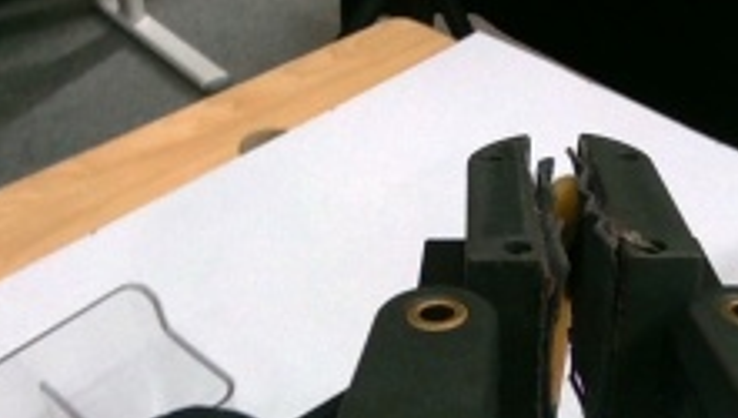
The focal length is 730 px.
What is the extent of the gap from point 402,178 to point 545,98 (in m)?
0.18

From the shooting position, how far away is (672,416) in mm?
80

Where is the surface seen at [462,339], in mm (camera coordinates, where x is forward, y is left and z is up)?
(68, -9, -12)

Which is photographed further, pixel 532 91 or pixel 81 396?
pixel 532 91

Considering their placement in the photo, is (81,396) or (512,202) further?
(81,396)

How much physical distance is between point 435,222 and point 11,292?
24.7 centimetres

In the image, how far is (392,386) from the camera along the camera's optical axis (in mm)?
63

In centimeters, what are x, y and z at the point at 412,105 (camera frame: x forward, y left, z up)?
(59.3, -3.7, 8.5)

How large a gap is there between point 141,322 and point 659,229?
260mm

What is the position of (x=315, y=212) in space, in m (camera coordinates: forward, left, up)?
(0.491, 0.033, -0.002)

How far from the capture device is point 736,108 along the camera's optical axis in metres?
1.18

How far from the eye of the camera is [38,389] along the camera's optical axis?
290 millimetres

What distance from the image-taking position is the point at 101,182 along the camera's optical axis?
0.54m

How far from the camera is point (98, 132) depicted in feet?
5.22

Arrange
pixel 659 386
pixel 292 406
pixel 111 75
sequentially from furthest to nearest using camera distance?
pixel 111 75 > pixel 292 406 > pixel 659 386

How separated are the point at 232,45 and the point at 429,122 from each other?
1.41 metres

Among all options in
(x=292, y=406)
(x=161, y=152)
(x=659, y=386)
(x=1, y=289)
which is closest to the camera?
(x=659, y=386)

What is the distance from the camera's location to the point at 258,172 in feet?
1.71

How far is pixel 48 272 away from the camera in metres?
0.44

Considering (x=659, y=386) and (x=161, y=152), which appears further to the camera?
(x=161, y=152)

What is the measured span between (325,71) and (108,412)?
0.41 meters

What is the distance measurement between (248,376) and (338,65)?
356 mm

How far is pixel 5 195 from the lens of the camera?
521 mm
